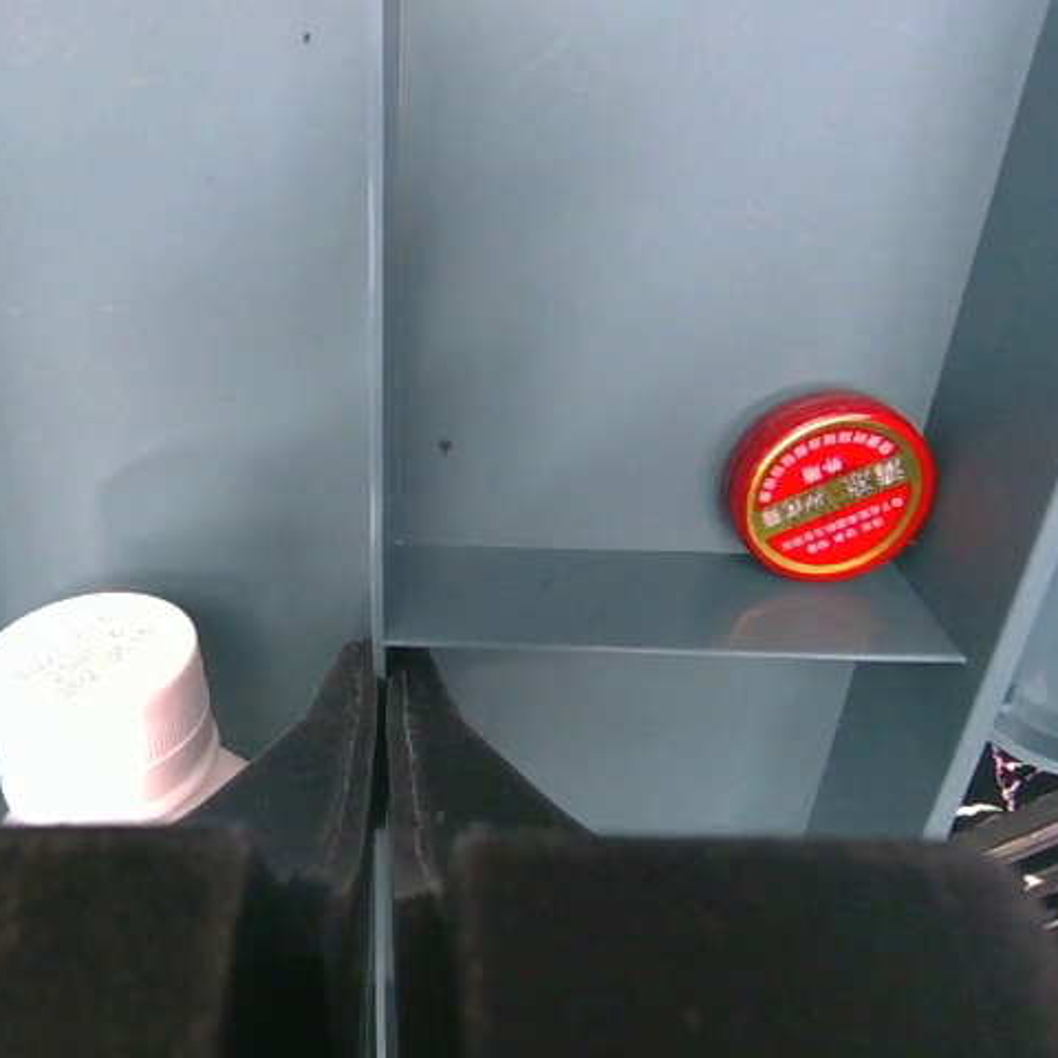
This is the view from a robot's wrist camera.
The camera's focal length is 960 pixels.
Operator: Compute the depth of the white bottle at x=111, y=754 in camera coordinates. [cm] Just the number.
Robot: 12.1
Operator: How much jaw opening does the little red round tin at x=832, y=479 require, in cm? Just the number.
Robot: 2.6
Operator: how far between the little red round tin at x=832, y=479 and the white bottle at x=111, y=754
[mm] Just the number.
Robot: 102
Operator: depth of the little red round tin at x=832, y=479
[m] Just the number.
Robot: 0.129
